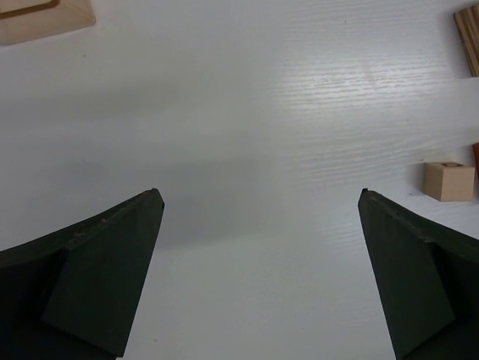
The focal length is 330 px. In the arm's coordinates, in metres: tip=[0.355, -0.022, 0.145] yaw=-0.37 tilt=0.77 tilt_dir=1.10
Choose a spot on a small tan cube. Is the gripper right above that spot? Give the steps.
Small tan cube: at (448, 181)
Going straight down, the gripper lands at: (249, 161)
Offset right in the picture ~ 0.166 m
Offset up in the picture ~ -0.017 m
Picture right, in the arm's axes = (cos(yaw), sin(yaw)) = (cos(-0.37), sin(-0.37)) = (0.932, -0.362)
Picture up, in the arm's axes = (-sin(yaw), cos(yaw)) = (0.362, 0.932)
Move = offset right * picture right + offset up * picture up = 0.166 * (0.932, -0.362) + (-0.017) * (0.362, 0.932) = (0.149, -0.076) m
New position = tip + move = (0.355, -0.022) + (0.149, -0.076) = (0.504, -0.098) m
Length of the move = sqrt(0.149**2 + (-0.076)**2) = 0.167 m
Lined up (within 0.02 m)? 0.167 >= 0.02, so no
